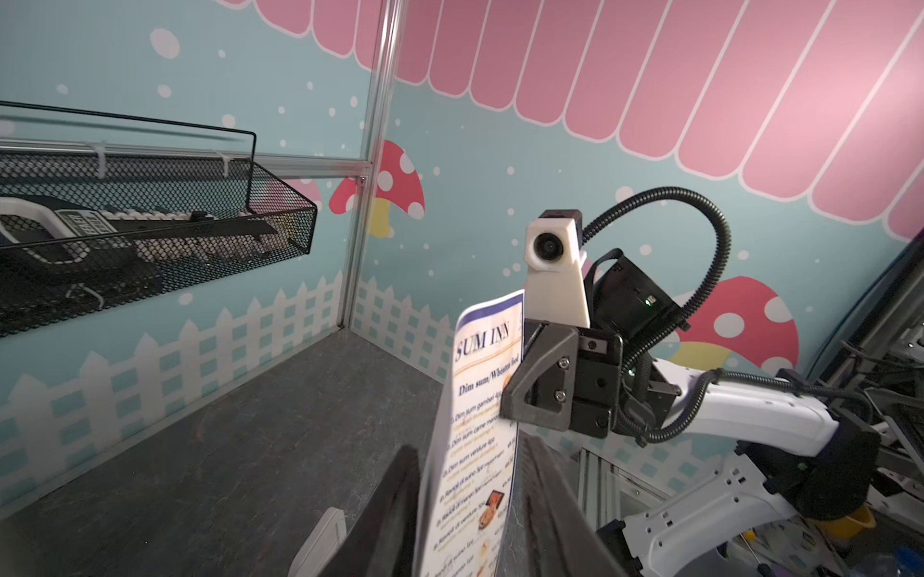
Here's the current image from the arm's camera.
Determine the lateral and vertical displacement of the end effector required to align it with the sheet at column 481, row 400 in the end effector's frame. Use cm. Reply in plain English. Go 0.7 cm right and 3.3 cm down.
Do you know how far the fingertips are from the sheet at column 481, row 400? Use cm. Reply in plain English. 6.4 cm in a straight line.
